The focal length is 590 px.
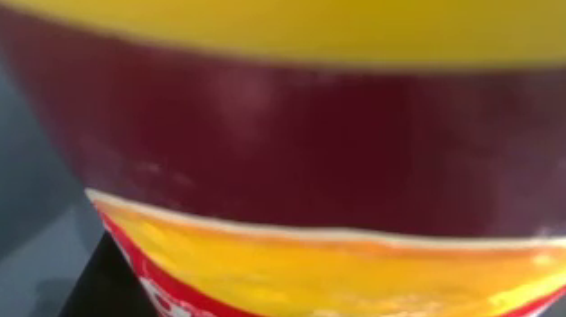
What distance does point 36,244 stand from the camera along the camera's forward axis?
25.2 cm

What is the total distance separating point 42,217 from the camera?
25.9 cm

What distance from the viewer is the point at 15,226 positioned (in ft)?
0.840

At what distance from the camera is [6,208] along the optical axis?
260 mm

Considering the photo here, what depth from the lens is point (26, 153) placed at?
0.276 metres

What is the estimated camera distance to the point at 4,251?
0.249 meters

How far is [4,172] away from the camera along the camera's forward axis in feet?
0.885
